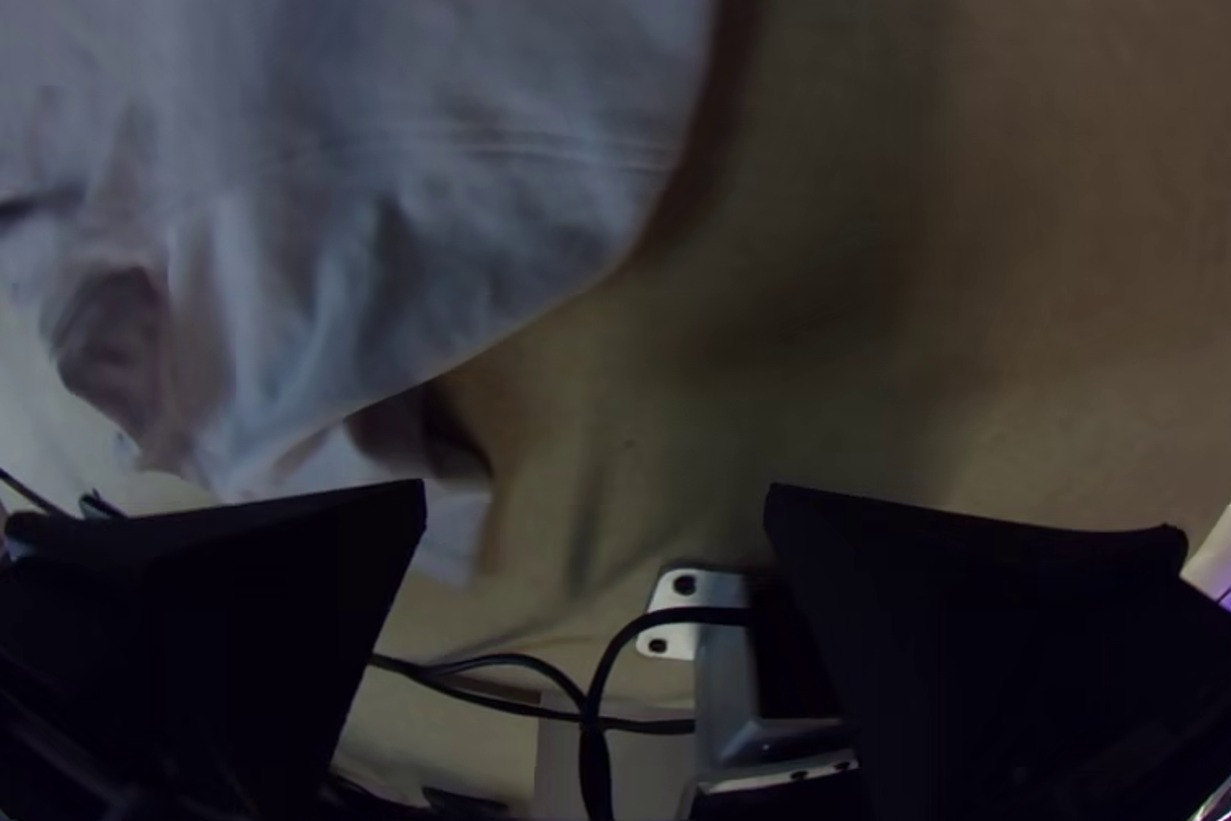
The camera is 11.7 cm above the work surface.
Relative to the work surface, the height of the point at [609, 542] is 0.0 cm.
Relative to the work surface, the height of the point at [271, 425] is 1.8 cm.
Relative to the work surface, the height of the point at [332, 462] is 1.8 cm.
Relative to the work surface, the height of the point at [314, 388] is 1.7 cm.
